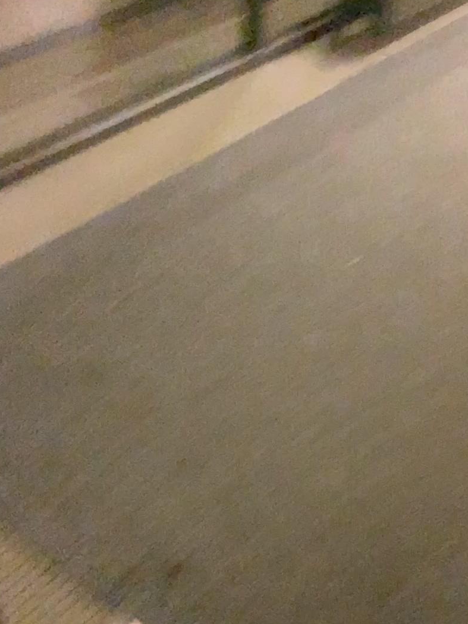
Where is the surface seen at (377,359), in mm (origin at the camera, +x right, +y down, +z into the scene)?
(329, 111, 2160)

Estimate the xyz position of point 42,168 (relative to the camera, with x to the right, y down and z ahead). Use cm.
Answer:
(-54, -40, 273)

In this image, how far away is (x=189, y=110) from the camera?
3.06 m

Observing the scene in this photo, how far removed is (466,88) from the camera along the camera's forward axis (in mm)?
3281

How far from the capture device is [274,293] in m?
2.34

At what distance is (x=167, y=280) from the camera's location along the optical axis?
7.76 ft

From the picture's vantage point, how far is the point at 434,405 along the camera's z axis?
2.05 m

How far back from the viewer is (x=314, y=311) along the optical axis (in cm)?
229

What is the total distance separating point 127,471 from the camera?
187 cm

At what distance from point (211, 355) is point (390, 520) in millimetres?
588

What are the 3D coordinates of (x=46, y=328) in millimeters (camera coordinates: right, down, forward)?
(-427, 40, 2198)

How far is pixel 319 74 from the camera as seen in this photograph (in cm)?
330

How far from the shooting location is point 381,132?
2993 millimetres
